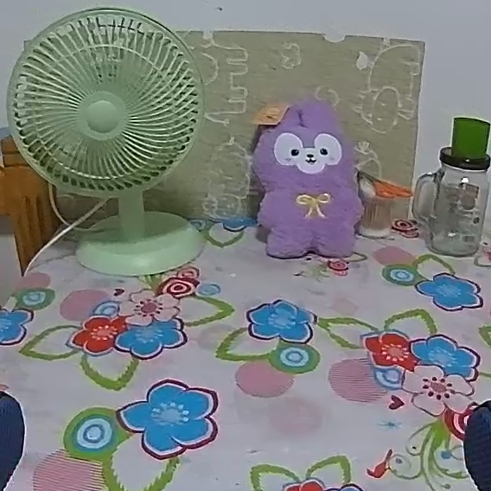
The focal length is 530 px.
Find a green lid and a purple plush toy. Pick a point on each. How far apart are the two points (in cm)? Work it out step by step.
Green lid: at (468, 133), depth ≈ 64.5 cm
Purple plush toy: at (304, 160), depth ≈ 69.4 cm
Offset in the image plane ≈ 21.7 cm
Depth offset = 69.4 − 64.5 = 4.9 cm
Straight-line distance = √(offset in the image plane² + depth offset²) = √(21.7² + 4.9²) = 22.2 cm
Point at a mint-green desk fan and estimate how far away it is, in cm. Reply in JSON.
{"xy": [107, 86], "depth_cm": 51.8}
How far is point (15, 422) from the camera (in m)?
0.10
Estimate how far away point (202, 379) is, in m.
0.47
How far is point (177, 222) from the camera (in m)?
0.75
